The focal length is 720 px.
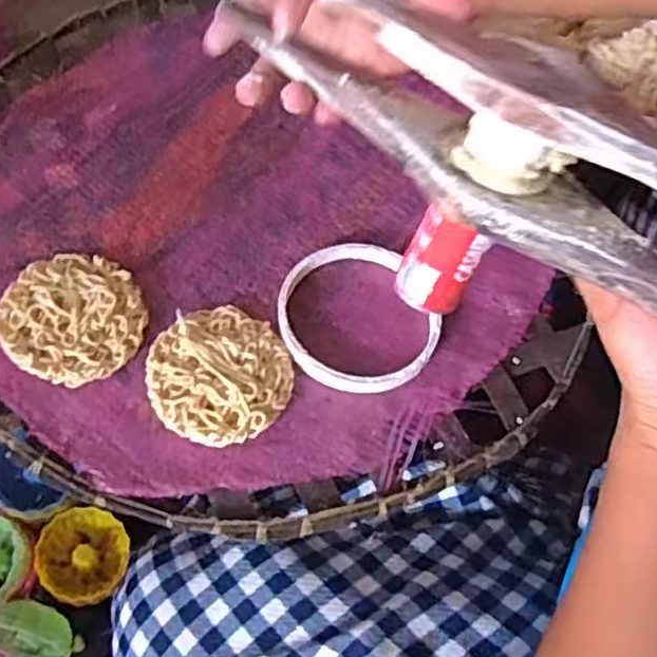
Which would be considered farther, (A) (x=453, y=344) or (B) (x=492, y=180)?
(A) (x=453, y=344)

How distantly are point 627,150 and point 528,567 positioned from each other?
0.243 m

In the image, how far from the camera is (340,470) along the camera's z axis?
35.2 centimetres

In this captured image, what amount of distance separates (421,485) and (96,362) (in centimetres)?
17.3

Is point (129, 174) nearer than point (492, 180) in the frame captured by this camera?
No

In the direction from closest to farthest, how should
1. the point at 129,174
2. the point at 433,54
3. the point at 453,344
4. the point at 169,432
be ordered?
the point at 433,54
the point at 169,432
the point at 453,344
the point at 129,174

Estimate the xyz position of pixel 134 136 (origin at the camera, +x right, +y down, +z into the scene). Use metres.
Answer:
(-0.121, -0.119, 0.448)

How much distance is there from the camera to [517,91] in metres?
0.270

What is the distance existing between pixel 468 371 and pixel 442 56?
163 millimetres

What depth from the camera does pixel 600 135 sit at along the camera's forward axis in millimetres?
275

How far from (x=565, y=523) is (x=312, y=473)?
21.3cm

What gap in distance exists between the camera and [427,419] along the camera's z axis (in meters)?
0.368

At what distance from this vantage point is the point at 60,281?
379 millimetres

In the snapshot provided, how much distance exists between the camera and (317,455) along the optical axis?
1.162 ft

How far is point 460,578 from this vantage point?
39.0 cm

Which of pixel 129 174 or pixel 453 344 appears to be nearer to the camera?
pixel 453 344

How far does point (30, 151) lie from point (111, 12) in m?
0.127

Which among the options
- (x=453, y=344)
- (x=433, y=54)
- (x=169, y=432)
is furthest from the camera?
(x=453, y=344)

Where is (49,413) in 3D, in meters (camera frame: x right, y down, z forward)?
(-0.140, 0.043, 0.350)

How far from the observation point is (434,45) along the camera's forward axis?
0.941 ft

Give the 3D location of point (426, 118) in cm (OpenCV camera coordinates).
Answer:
(4.3, -9.3, 33.0)

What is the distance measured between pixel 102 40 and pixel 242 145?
0.422 ft

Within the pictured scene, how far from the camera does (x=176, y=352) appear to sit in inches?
14.44
